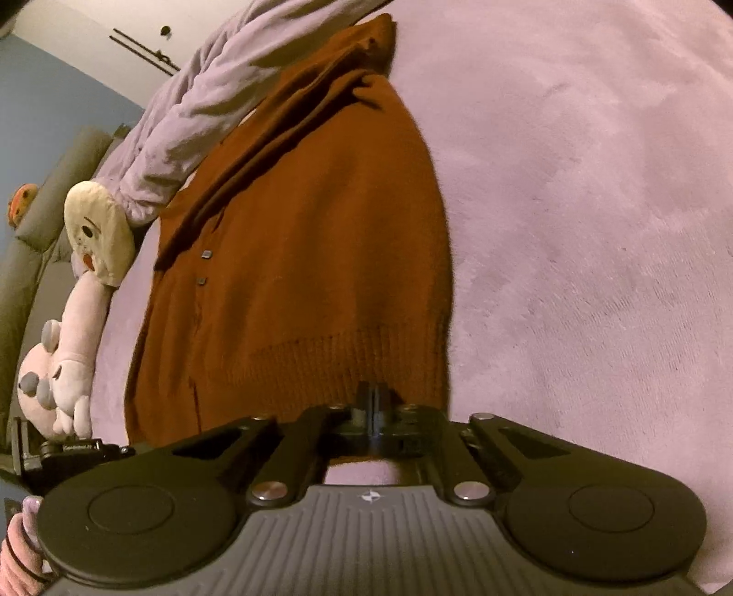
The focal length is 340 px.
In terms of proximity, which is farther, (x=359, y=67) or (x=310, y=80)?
(x=310, y=80)

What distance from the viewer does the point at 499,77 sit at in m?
0.161

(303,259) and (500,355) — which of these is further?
(303,259)

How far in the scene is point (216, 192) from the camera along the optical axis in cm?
33.6

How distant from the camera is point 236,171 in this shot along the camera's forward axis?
1.047 feet

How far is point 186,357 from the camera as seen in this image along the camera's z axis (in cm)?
28.0

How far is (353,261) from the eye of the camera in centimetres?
17.9

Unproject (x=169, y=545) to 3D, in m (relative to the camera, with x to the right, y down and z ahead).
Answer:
(-0.031, 0.036, 0.036)

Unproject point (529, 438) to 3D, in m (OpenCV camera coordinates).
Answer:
(0.039, 0.032, 0.072)

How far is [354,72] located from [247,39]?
14.24 inches

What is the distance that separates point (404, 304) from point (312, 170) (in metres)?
0.142

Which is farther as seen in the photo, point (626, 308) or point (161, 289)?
point (161, 289)

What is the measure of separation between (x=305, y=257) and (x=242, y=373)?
0.085 meters

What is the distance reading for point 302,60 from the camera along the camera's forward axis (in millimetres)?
421

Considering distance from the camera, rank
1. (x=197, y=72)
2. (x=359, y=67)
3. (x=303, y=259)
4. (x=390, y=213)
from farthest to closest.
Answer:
(x=197, y=72) > (x=359, y=67) > (x=303, y=259) > (x=390, y=213)

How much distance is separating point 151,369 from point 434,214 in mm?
347

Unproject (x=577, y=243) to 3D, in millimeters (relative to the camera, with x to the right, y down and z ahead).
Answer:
(78, -24, 110)

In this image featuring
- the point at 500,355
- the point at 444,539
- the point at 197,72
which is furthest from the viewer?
the point at 197,72

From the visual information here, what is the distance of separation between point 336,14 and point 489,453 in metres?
0.551

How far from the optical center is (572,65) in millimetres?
130

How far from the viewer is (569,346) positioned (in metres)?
0.106

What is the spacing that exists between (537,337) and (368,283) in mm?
86

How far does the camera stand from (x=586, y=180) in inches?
4.42
